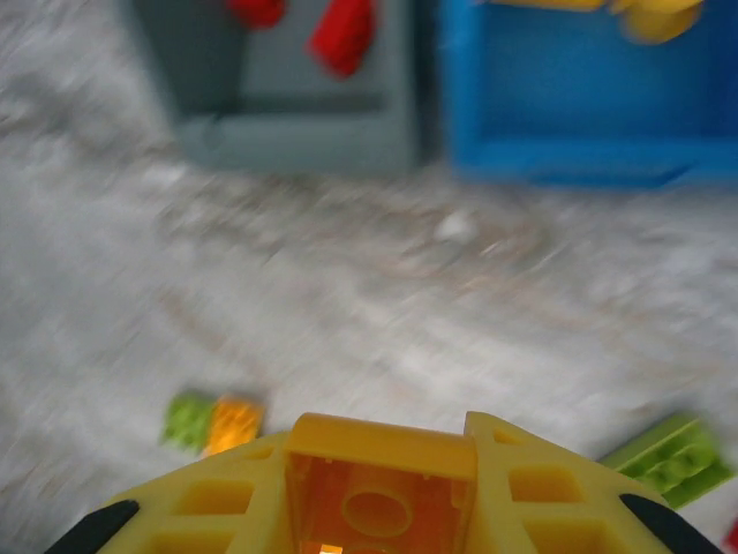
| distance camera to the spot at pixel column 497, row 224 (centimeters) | 28.1 |
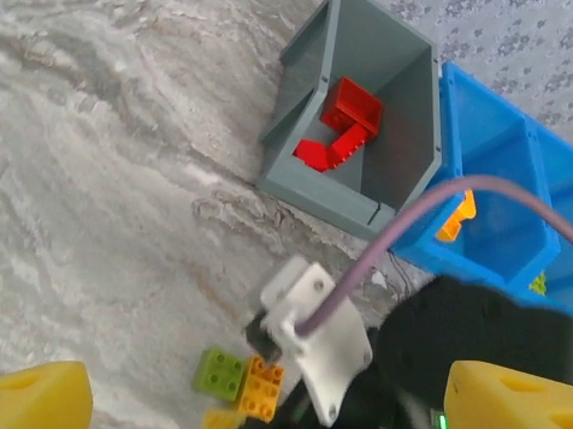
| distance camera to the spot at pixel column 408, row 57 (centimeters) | 58.1 |
